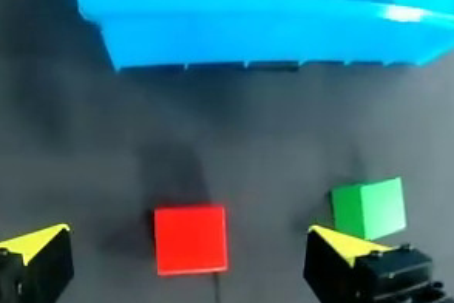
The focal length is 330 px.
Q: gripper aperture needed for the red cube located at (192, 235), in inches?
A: 1.2
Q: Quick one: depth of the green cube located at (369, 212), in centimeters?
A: 13.7
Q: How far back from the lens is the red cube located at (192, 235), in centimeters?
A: 13.2
